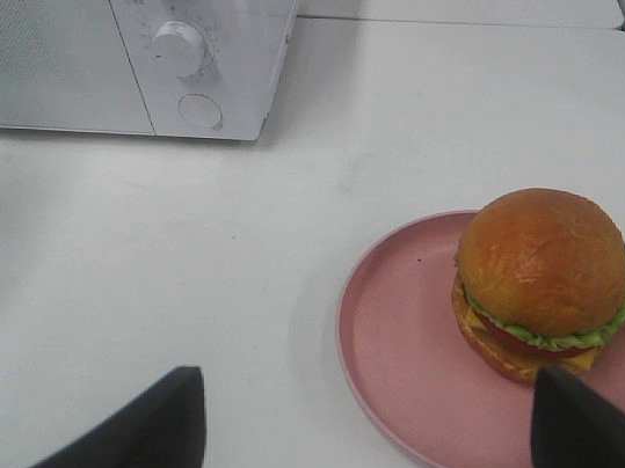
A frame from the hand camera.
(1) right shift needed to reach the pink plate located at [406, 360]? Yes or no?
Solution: yes
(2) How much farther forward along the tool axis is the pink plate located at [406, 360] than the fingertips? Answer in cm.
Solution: 23.6
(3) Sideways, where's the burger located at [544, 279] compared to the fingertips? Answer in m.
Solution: right by 0.097
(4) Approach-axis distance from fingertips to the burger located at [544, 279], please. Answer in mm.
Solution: 185
